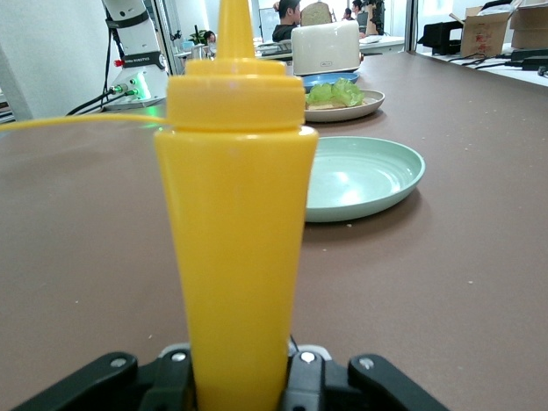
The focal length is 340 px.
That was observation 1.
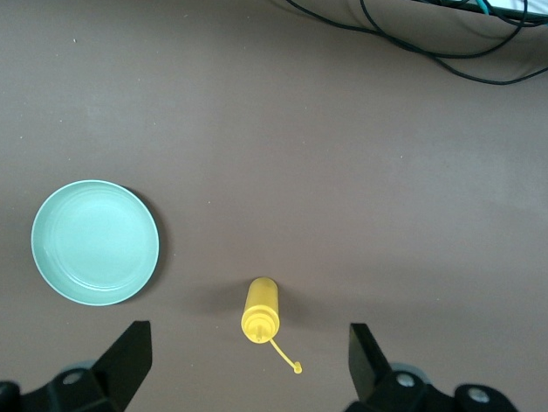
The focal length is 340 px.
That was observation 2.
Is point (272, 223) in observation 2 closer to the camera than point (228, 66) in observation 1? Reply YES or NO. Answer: NO
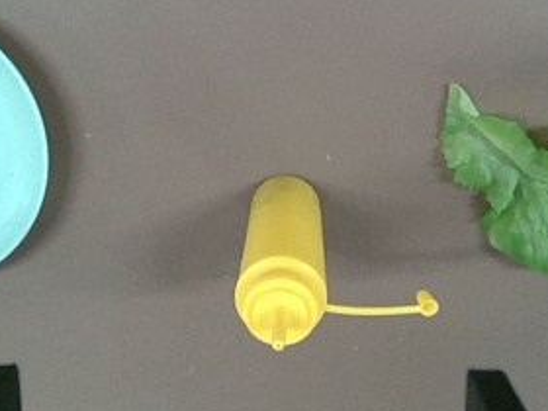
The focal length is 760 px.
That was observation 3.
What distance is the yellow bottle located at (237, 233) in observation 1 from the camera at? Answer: 0.071 meters
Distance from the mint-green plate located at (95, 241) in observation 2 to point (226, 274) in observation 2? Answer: 0.217 meters
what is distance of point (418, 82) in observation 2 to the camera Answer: 0.531 meters
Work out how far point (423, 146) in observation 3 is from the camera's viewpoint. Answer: 0.511 meters
